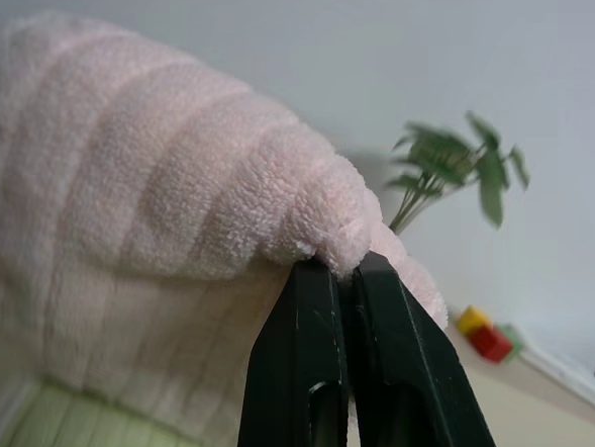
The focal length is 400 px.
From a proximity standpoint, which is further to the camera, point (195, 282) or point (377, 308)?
point (195, 282)

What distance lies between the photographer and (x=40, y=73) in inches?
3.19

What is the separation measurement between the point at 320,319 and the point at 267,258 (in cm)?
2.1

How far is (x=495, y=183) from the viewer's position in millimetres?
478

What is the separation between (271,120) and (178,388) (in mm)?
79

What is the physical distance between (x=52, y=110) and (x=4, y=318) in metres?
0.06

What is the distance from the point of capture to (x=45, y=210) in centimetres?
8.5

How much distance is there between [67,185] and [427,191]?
1.610 ft

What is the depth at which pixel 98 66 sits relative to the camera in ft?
0.27

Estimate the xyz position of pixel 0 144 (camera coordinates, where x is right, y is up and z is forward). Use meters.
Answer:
(-0.062, 0.017, 0.083)

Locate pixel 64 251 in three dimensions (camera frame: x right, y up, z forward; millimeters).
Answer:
(-52, -6, 89)

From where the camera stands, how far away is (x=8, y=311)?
0.10m

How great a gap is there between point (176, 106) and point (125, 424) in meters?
0.10

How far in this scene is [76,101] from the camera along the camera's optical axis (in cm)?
8.1

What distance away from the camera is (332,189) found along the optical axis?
3.15 inches

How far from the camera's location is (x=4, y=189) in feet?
0.28

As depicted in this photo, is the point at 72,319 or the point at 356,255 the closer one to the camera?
the point at 356,255

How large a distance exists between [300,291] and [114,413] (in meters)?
0.09

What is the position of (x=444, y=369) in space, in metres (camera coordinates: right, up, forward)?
(0.023, -0.023, 0.063)

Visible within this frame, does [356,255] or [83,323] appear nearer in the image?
[356,255]

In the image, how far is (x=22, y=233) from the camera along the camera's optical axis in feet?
0.29
